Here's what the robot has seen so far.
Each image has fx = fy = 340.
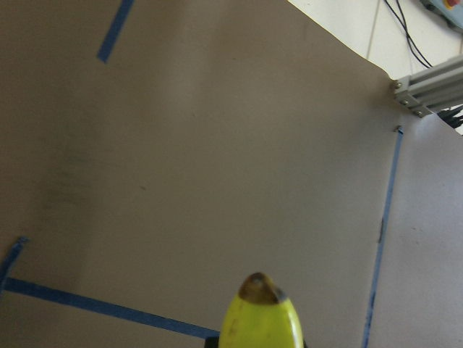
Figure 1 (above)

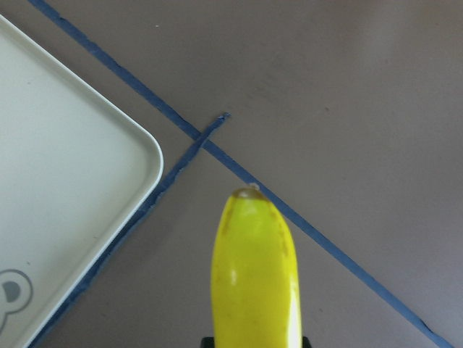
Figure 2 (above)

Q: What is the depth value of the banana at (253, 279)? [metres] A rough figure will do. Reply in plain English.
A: The distance from the camera to the banana at (253, 279) is 0.14 m.
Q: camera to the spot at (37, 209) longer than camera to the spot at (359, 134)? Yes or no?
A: No.
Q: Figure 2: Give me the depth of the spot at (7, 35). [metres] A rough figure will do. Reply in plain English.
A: The range from the camera to the spot at (7, 35) is 0.29 m.
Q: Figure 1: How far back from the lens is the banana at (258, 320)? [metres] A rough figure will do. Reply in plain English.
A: Measured from the camera, the banana at (258, 320) is 0.11 m away.
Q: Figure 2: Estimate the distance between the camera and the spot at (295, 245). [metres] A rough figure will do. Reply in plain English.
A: The range from the camera to the spot at (295, 245) is 0.31 m.
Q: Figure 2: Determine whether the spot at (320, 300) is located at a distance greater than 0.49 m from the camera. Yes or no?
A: No.
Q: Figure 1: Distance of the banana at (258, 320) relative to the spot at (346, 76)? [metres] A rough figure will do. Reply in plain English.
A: The spot at (346, 76) and the banana at (258, 320) sit about 0.38 m from each other.
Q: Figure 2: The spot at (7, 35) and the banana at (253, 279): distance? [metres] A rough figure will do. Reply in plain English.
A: The straight-line distance between the spot at (7, 35) and the banana at (253, 279) is 0.30 m.
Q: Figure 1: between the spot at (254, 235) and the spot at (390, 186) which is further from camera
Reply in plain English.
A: Of the spot at (254, 235) and the spot at (390, 186), the one sitting further away is the spot at (390, 186).
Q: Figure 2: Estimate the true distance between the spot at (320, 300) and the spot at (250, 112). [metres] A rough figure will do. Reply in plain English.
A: The distance of the spot at (320, 300) from the spot at (250, 112) is about 0.19 m.
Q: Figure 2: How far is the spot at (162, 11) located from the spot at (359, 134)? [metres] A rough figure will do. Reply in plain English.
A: The spot at (162, 11) and the spot at (359, 134) are 0.22 m apart.
